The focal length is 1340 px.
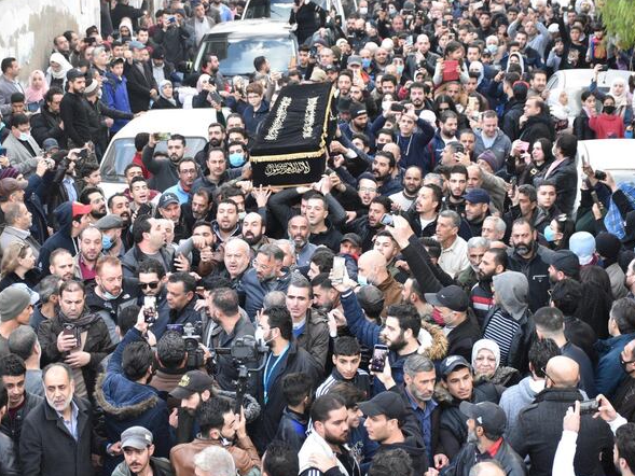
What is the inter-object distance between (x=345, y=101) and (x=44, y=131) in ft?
11.8

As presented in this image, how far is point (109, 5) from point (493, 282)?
59.1 ft

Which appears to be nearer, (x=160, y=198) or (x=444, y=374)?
(x=444, y=374)

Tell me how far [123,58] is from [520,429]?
1266cm

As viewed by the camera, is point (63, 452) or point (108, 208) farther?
point (108, 208)

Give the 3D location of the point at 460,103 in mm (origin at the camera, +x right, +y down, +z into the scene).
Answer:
(1809, -1693, 16897)

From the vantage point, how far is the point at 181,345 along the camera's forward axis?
798cm

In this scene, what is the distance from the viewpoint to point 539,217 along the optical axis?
38.5ft

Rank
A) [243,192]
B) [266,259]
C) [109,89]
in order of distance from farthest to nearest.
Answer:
[109,89], [243,192], [266,259]

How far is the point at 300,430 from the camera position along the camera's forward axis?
7485 millimetres

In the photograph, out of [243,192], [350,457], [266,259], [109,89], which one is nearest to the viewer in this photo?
[350,457]

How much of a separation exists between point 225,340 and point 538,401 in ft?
7.46

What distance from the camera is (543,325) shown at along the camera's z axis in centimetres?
836

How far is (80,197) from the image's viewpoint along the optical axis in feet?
38.0

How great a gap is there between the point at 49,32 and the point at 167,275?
1292 centimetres

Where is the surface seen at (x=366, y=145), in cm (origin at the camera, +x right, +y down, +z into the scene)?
(50, -95, 1379)

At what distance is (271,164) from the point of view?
11.8 meters

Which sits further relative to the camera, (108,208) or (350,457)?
(108,208)

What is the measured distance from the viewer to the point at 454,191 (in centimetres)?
1193

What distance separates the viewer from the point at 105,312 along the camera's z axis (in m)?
9.27

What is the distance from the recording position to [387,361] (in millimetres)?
7924

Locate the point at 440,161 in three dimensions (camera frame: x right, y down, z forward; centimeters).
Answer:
(128, -80, 1393)

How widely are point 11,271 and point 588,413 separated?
4.63 metres
